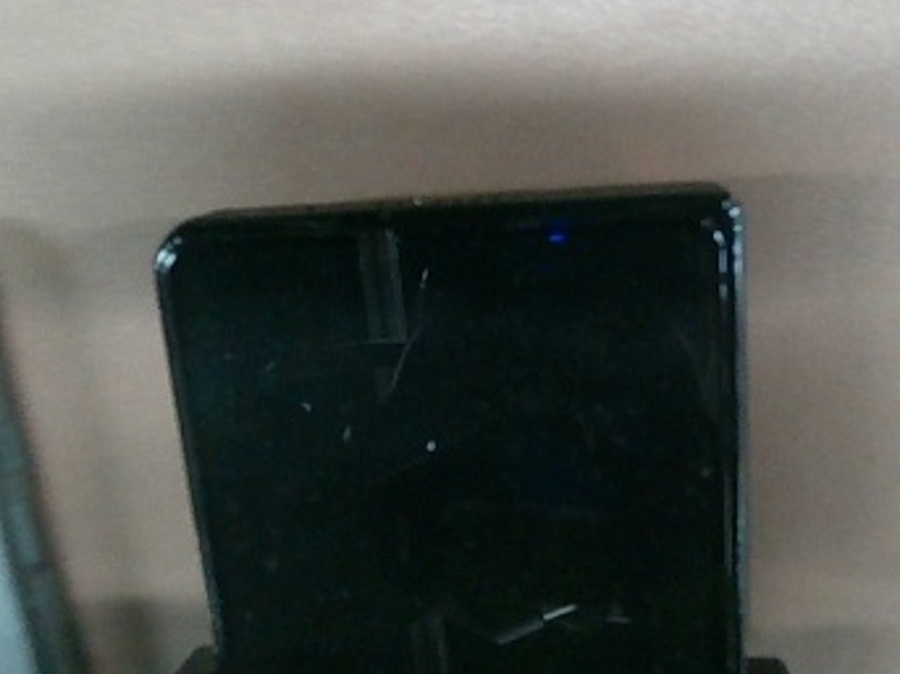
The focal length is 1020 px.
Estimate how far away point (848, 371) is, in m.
0.145
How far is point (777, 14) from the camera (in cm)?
13.3
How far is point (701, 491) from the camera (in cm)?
12.4
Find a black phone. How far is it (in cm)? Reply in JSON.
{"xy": [463, 410], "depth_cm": 12.3}
